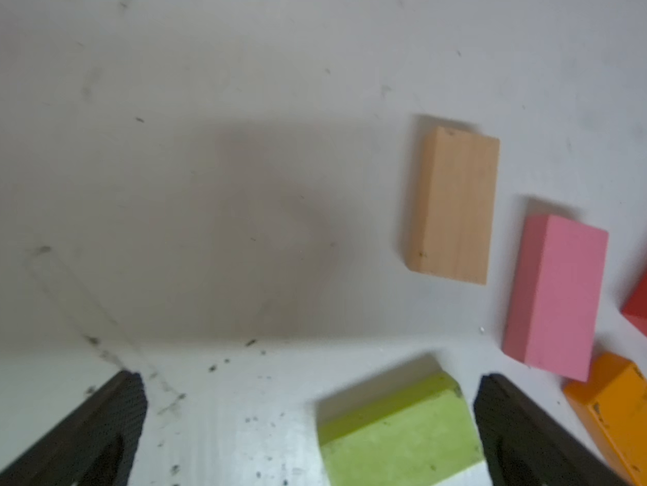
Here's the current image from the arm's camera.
> What is the fingertip distance to the lime block at pixel (400, 444)? Roughly is fine.
I'd put it at 7 centimetres.
